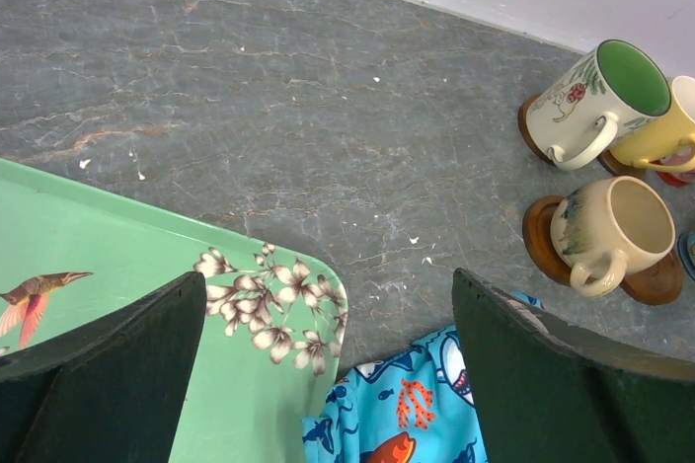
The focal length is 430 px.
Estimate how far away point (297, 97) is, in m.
0.46
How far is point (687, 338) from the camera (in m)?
0.50
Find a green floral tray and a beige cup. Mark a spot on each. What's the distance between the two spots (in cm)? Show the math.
Green floral tray: pixel (22, 235), depth ≈ 32.7 cm
Beige cup: pixel (612, 226), depth ≈ 39.9 cm
Gap across the image ≈ 50.5 cm
Depth gap = 39.9 - 32.7 = 7.2 cm
Total distance = √(gap across the image² + depth gap²) = √(50.5² + 7.2²) = 51.0 cm
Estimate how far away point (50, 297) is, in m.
0.32
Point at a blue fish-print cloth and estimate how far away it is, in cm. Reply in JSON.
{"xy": [397, 418], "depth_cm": 33.8}
